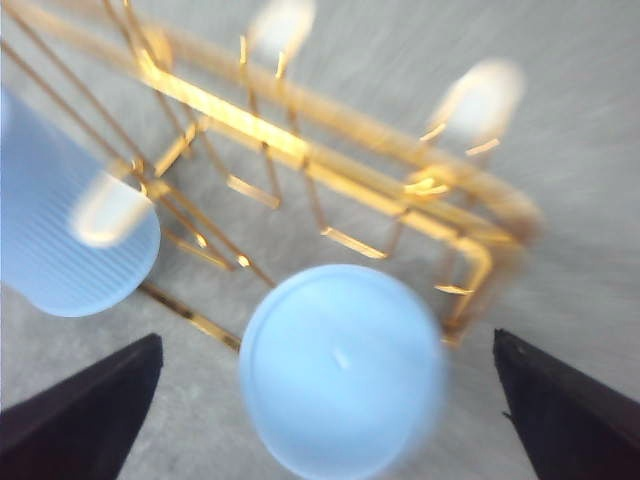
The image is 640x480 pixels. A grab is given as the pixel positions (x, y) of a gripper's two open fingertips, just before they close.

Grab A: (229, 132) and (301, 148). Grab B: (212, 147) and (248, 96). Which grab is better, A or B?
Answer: B

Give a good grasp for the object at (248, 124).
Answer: [[226, 145], [265, 106]]

